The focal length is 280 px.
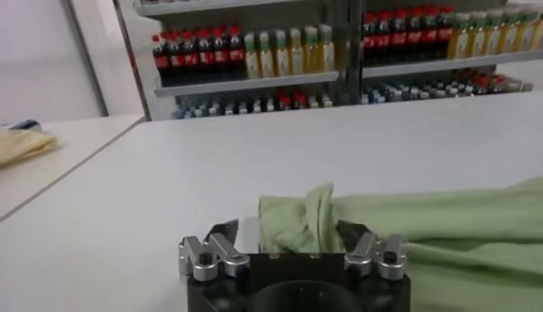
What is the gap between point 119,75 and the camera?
203.1cm

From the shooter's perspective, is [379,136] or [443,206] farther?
[379,136]

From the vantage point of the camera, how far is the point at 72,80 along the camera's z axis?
6.497 ft

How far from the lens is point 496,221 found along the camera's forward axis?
0.229 meters

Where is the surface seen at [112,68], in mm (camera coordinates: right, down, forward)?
(-1150, -667, 2006)

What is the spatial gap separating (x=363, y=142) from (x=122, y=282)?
0.349 m

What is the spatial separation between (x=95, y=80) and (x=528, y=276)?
2408mm

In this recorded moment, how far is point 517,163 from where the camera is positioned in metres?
0.332

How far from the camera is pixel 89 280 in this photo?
0.745 feet

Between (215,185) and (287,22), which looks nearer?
(215,185)

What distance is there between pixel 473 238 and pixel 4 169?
2.083 feet

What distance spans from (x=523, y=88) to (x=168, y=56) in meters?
1.743

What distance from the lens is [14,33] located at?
72.46 inches

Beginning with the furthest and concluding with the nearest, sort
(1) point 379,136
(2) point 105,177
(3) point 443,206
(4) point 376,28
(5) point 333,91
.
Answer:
(5) point 333,91 > (4) point 376,28 > (1) point 379,136 > (2) point 105,177 > (3) point 443,206

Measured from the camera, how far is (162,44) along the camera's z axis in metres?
1.301

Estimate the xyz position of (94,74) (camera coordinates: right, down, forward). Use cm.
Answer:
(-127.4, -62.2, 199.7)

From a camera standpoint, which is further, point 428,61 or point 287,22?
point 287,22

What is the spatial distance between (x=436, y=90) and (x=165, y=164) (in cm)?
149.2

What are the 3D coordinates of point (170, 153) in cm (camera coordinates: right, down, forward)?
(-16.0, -1.1, 44.4)

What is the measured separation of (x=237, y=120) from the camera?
0.564 metres

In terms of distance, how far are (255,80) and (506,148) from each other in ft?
3.600

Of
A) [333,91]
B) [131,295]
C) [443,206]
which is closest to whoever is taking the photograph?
[131,295]

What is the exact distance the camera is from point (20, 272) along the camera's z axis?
0.241 m
